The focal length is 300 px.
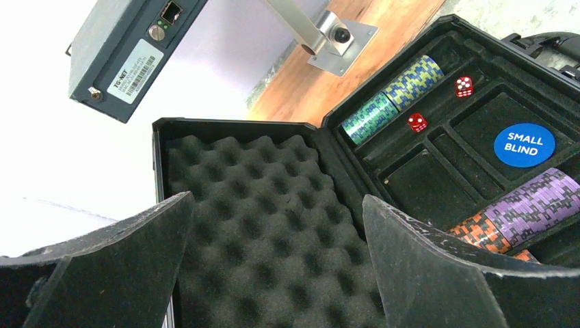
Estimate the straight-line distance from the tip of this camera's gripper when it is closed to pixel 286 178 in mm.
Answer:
206

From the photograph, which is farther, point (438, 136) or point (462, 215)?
point (438, 136)

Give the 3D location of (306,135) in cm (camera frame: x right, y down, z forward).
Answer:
(2.4, -4.3, 41.8)

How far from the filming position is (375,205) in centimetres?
12.9

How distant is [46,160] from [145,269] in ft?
2.008

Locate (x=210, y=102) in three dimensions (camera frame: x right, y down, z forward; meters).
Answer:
(-0.169, -0.136, 0.633)

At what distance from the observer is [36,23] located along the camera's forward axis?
424 millimetres

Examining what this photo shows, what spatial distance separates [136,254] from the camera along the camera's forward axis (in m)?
0.095

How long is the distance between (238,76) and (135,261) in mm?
578

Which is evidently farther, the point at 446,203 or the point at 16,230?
the point at 16,230

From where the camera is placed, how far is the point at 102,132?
1.855 feet

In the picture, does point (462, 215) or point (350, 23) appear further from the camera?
point (350, 23)

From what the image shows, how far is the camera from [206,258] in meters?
0.252

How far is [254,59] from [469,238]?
513mm

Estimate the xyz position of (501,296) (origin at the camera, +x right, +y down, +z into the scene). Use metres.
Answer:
(0.039, 0.024, 0.053)

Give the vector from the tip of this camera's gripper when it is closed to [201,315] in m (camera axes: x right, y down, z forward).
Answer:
(-0.059, 0.094, 0.068)

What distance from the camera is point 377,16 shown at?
1.593 feet

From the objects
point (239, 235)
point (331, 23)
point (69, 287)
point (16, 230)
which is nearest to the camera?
point (69, 287)

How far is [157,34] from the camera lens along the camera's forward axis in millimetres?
227

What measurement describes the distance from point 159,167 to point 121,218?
519mm

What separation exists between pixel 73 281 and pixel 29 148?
2.045 ft

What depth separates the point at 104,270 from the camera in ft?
0.259

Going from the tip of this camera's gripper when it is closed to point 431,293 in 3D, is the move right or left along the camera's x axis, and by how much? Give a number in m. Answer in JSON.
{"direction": "right", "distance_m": 0.044}

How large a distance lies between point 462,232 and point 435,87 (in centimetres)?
18.1

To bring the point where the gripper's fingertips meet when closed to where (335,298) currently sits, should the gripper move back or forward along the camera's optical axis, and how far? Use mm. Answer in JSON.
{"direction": "forward", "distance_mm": 108}

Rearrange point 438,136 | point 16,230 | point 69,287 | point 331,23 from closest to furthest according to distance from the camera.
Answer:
point 69,287 → point 438,136 → point 331,23 → point 16,230

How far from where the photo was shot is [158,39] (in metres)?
0.230
